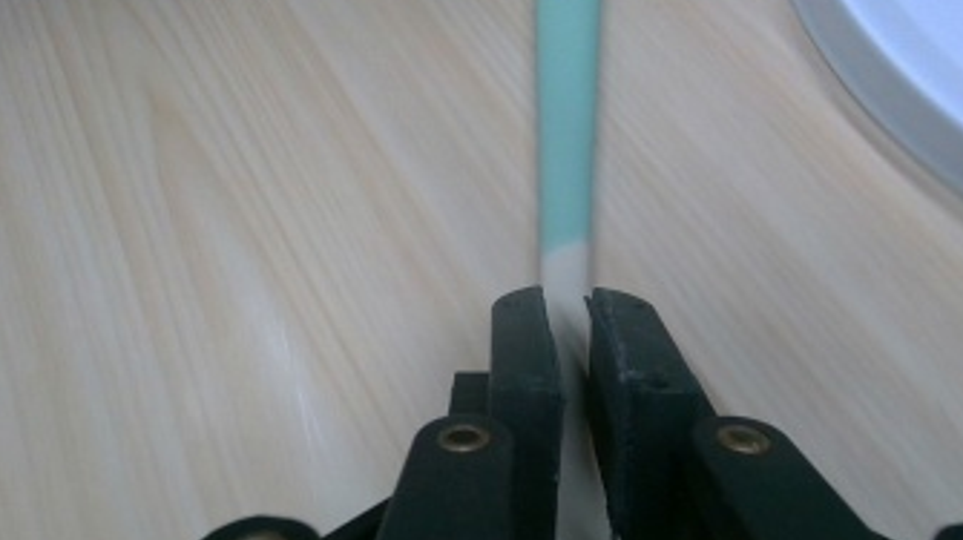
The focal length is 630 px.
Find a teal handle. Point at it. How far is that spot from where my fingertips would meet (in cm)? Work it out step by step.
Where the fingertips would meet: at (563, 337), depth ≈ 11.2 cm
Teal handle: at (559, 4), depth ≈ 14.4 cm
Ahead = object depth - fingertip depth = 14.4 - 11.2 = 3.2 cm
Right of the fingertips ≈ 0.2 cm
Down from the fingertips ≈ -7.5 cm
Total distance = √(ahead² + right² + down²) = √(3.2² + 0.2² + (-7.5)²) = 8.2 cm
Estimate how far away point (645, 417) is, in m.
0.071
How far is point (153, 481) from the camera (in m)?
0.114
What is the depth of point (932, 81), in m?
0.120
